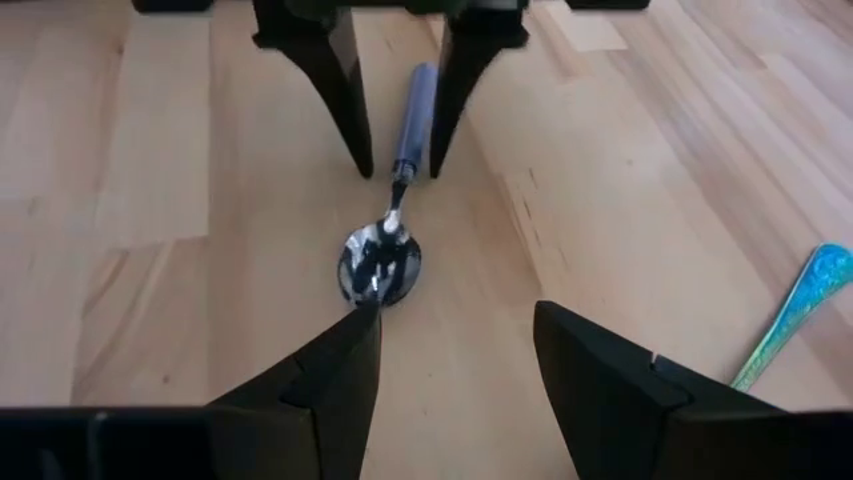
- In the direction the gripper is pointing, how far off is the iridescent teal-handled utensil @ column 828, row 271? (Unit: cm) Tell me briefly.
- I'd say 9.6 cm.
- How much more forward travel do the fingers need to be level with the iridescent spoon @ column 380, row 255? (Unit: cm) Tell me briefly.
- Close to 7.0 cm.
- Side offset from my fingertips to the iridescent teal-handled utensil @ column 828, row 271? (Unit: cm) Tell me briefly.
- Roughly 18.9 cm right.
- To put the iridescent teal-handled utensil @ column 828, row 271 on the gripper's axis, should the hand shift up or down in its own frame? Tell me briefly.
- It's down in the gripper's frame.
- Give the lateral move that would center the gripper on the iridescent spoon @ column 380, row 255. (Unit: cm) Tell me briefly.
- 2.9 cm left.
